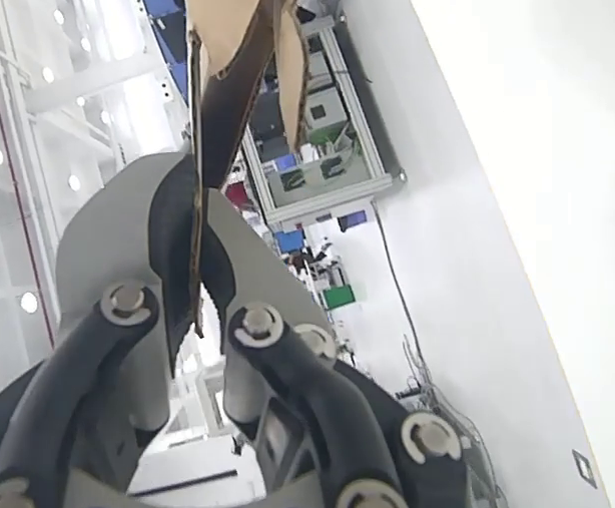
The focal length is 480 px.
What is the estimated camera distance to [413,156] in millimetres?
2814

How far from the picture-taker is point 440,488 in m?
0.079

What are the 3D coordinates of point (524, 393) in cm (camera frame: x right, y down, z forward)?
(97.3, 62.7, 248.8)

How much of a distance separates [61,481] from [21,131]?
625.7 centimetres

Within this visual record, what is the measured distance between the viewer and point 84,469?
0.233 ft

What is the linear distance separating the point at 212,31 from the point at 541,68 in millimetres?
308

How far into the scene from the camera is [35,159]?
5235 mm

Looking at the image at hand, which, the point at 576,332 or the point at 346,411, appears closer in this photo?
the point at 346,411

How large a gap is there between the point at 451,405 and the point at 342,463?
4.095m

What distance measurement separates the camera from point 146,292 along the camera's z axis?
0.288ft

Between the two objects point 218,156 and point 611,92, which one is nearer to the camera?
point 218,156

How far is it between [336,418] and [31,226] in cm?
613.9

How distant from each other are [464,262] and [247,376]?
2.670 m

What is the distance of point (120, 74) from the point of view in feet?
18.119

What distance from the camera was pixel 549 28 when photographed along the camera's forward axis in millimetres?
321

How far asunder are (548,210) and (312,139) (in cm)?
294.9

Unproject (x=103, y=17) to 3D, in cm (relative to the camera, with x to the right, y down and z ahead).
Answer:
(-277.9, -329.8, 596.6)

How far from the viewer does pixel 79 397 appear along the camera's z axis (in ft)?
0.234

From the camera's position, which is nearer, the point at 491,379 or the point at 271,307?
the point at 271,307

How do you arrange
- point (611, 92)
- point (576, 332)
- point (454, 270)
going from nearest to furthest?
point (611, 92), point (576, 332), point (454, 270)

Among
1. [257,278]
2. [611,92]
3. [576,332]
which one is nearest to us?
[257,278]

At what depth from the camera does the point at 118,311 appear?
83mm

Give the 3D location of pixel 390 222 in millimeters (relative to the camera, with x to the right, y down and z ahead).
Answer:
(616, -242, 3851)
